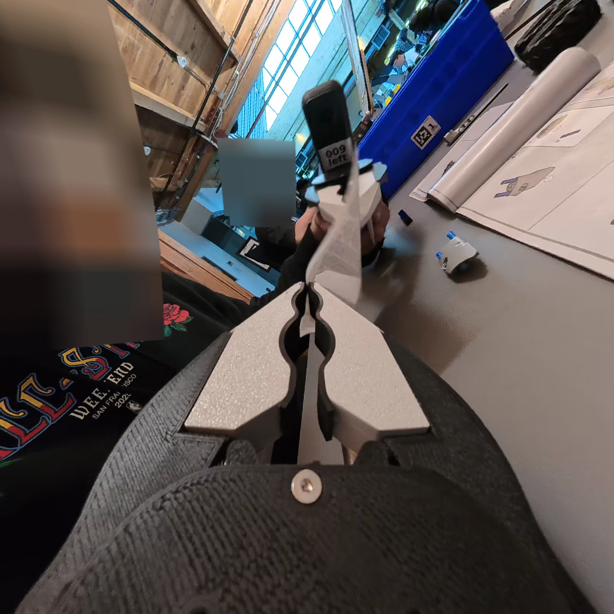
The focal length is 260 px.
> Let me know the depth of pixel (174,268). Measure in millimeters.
886 mm
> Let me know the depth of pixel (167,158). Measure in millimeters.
4511 mm
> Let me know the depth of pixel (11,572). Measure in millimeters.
153 mm
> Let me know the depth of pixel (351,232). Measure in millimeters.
148 mm
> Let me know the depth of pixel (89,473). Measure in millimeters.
193 mm
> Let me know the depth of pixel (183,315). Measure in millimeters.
363 mm
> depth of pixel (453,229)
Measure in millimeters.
234 mm
